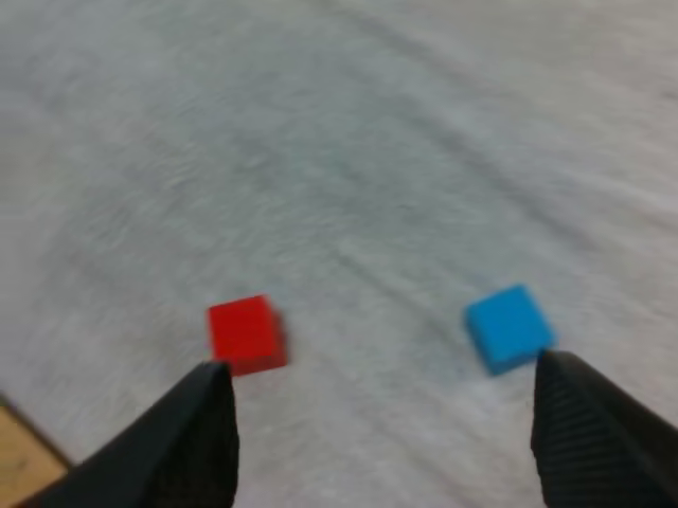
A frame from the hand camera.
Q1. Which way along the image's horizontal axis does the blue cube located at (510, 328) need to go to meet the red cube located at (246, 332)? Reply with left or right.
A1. left

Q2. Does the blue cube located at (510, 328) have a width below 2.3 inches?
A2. yes

